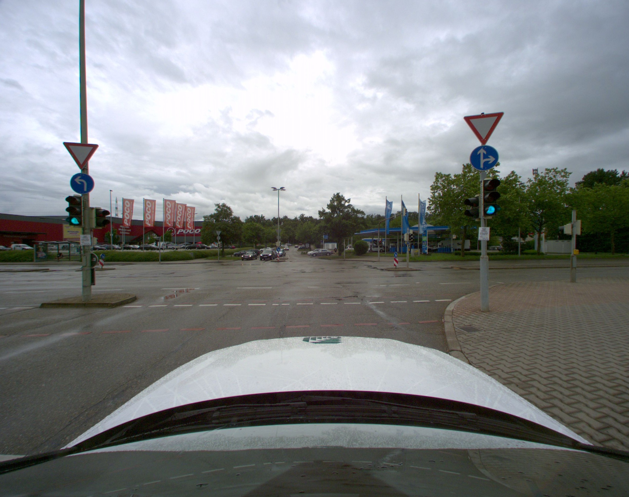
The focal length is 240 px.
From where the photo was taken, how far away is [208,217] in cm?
3943

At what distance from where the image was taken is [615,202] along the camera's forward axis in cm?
3401

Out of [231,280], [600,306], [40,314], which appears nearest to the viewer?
[600,306]

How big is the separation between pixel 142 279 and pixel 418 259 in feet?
94.5

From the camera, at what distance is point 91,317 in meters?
5.68

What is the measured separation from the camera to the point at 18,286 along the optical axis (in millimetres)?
11187

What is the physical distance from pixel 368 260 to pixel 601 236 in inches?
2080

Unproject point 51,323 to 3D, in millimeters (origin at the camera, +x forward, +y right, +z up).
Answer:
(5195, -5908, -1668)

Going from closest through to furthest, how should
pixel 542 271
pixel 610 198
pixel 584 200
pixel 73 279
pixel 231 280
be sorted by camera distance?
pixel 231 280
pixel 73 279
pixel 542 271
pixel 584 200
pixel 610 198

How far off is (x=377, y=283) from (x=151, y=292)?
30.8 ft

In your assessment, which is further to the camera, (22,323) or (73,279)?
(73,279)

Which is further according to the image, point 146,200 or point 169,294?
point 146,200

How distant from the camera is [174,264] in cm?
3077

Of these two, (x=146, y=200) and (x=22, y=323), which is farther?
(x=146, y=200)

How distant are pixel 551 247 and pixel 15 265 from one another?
287 ft

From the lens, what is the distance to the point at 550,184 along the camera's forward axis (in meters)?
32.9

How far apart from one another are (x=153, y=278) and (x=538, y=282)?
19.1 meters

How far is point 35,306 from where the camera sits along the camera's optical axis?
22.5ft

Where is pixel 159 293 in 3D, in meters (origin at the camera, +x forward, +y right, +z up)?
(8.85, -6.01, -1.72)

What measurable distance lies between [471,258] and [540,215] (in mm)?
10862

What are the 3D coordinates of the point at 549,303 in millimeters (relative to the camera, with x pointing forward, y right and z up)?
(6017, 5880, -1417)

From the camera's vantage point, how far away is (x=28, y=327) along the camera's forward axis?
494 centimetres

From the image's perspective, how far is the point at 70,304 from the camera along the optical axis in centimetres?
661
